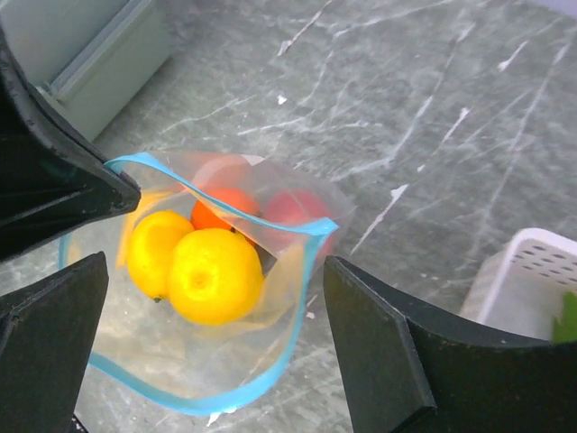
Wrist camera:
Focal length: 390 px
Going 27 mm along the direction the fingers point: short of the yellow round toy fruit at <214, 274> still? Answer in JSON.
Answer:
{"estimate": true}
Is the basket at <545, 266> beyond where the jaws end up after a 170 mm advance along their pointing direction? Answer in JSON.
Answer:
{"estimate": false}
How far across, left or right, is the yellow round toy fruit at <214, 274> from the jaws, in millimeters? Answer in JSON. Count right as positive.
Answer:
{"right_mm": -6}
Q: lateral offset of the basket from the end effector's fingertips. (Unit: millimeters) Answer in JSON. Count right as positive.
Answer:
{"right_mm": 282}
